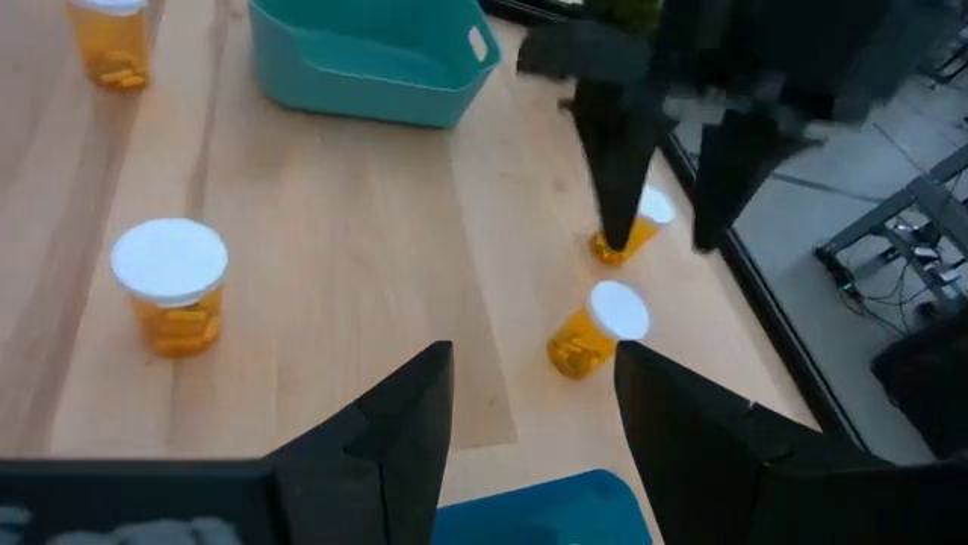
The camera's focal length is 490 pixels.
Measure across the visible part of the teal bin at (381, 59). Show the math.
Actual size ≈ 19.5 cm
Edges: (254, 63), (496, 63)
Size in the image = 496 - 254 = 242 px
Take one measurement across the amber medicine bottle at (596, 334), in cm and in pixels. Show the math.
Actual size ≈ 7.6 cm
Edges: (560, 371), (637, 294)
Size in the image = √((637 - 560)² + (371 - 294)²) = 109 px
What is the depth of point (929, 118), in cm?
397.9
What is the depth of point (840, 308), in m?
2.203
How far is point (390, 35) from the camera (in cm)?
48.7
